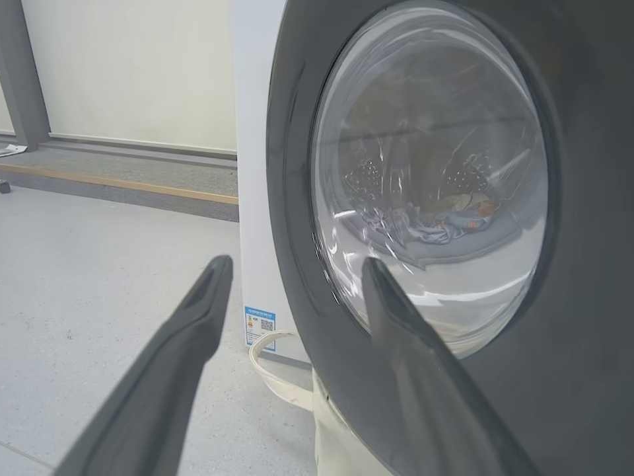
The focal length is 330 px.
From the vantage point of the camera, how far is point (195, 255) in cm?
112.7

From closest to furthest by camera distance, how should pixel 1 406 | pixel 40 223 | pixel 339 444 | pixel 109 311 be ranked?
pixel 339 444
pixel 1 406
pixel 109 311
pixel 40 223

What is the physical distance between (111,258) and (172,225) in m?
0.30

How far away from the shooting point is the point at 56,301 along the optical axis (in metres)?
0.88

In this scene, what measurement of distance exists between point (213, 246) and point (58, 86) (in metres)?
1.47

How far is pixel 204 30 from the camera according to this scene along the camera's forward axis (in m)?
1.40

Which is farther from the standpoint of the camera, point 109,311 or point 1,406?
point 109,311

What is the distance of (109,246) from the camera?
1.16 meters

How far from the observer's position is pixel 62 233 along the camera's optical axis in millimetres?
1223

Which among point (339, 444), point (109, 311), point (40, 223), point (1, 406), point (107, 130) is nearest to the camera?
point (339, 444)

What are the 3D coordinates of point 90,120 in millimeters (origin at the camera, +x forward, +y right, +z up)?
(1785, -1298, 670)

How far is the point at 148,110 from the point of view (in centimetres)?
166.9

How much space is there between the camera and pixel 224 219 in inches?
56.73

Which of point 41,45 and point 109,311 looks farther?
point 41,45

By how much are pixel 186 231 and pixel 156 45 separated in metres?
0.93

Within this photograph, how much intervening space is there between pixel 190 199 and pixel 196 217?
94mm

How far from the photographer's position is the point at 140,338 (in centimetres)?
77.9

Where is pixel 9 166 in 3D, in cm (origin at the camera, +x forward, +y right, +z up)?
(158.3, -159.2, 36.7)

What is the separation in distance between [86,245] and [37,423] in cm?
74.2

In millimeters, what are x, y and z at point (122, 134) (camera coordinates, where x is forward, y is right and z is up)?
(1790, -1105, 586)

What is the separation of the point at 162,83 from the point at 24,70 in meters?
0.84

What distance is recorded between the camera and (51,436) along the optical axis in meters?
0.55

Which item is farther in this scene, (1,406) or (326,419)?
(1,406)
